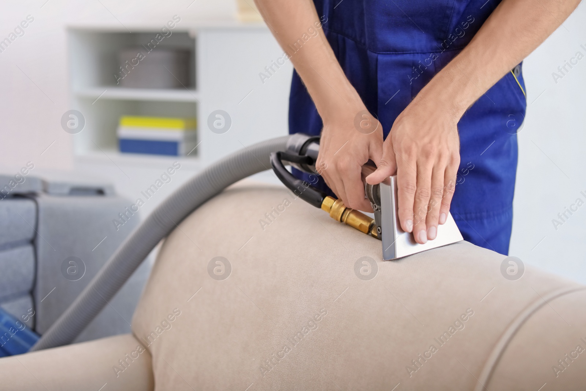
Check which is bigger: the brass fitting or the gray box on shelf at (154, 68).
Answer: the gray box on shelf
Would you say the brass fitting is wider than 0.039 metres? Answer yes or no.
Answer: no
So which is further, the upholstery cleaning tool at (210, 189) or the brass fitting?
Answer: the upholstery cleaning tool
